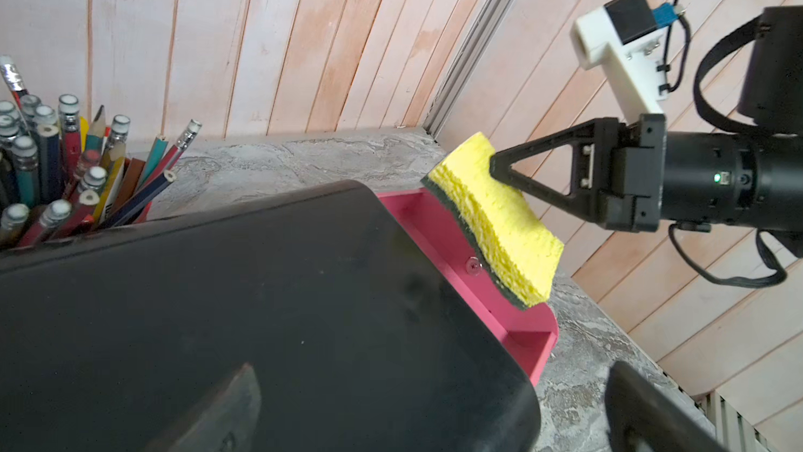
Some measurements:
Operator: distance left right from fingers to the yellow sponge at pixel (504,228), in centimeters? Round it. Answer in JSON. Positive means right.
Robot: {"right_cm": 5}
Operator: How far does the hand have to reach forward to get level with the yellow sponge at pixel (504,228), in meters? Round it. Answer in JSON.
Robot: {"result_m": 0.14}
